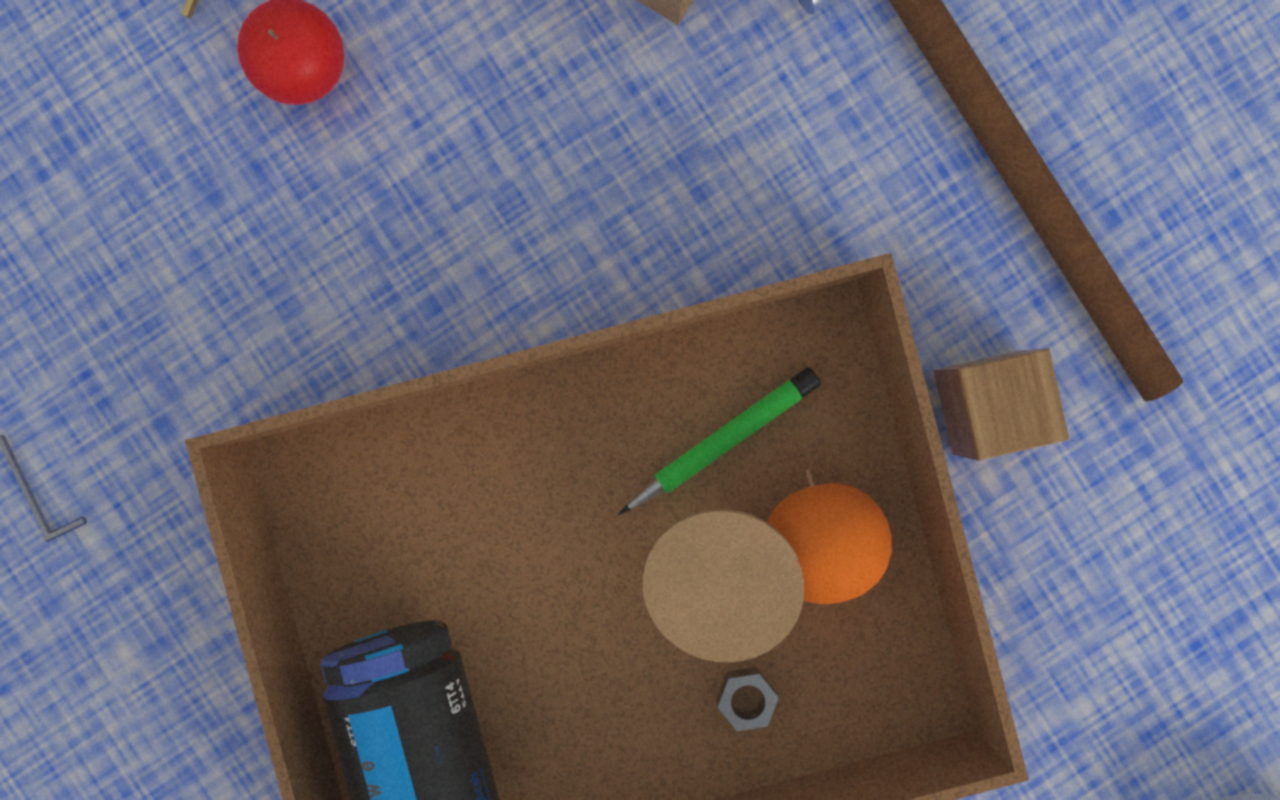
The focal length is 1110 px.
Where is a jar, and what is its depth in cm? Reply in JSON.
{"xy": [406, 717], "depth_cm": 60.2}
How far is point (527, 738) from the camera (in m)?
0.680
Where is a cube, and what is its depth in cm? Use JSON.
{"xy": [1001, 404], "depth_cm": 62.7}
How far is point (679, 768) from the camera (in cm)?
68.1
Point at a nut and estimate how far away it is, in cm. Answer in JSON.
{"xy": [748, 717], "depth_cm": 66.8}
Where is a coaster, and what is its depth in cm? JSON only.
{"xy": [723, 585], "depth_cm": 61.7}
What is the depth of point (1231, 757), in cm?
68.4
